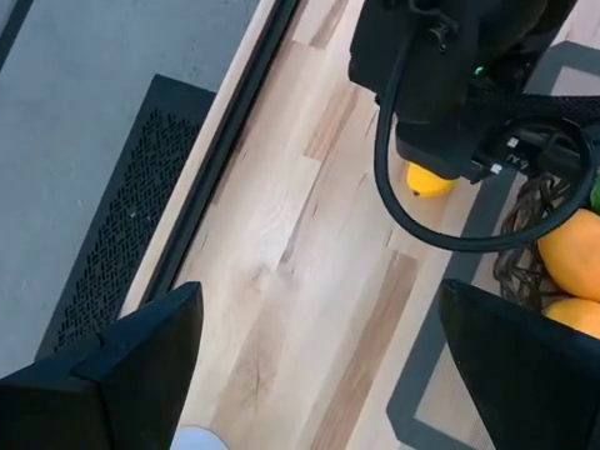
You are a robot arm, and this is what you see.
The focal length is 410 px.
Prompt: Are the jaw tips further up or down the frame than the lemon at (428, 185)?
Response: down

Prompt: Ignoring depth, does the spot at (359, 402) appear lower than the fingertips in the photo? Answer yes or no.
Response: yes

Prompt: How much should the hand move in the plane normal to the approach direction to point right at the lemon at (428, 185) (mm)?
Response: 121 to the right; 34 down

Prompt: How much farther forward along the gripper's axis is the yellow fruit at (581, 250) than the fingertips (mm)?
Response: 198

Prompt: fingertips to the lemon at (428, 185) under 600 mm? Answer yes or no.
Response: yes

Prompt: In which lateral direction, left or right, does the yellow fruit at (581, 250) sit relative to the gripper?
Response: right

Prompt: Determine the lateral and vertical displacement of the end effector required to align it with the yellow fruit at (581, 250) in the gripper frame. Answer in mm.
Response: 225 to the right; 69 down

